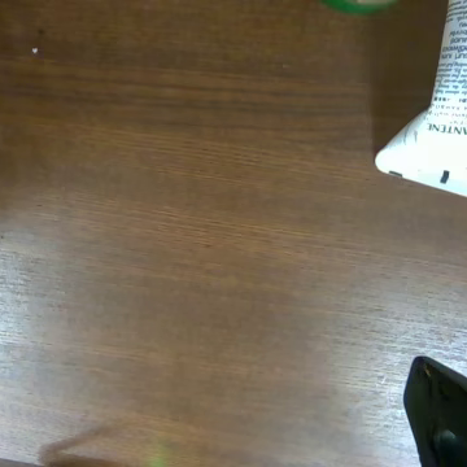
the white tube at column 457, row 149 relative to the jaws, all three axes please
Options: 12.6 cm left, then 2.0 cm up, then 13.1 cm forward | 12.6 cm right, then 2.0 cm up, then 13.1 cm forward
-> 12.6 cm right, then 2.0 cm up, then 13.1 cm forward
